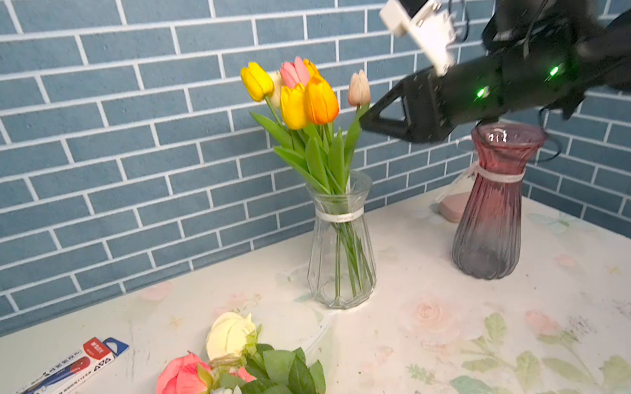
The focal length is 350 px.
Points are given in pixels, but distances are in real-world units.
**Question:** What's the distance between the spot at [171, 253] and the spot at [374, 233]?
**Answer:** The spot at [374, 233] lies at a distance from the spot at [171, 253] of about 15.3 inches.

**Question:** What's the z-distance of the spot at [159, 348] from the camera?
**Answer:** The estimated depth of the spot at [159, 348] from the camera is 19.2 inches.

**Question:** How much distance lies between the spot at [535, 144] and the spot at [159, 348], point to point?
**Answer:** The spot at [159, 348] lies at a distance from the spot at [535, 144] of about 22.8 inches.

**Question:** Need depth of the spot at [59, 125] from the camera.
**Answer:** The depth of the spot at [59, 125] is 20.0 inches.

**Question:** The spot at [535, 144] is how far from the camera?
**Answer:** Seen from the camera, the spot at [535, 144] lies at a depth of 18.8 inches.

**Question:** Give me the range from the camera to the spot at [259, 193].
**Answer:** The distance between the camera and the spot at [259, 193] comes out to 27.3 inches.

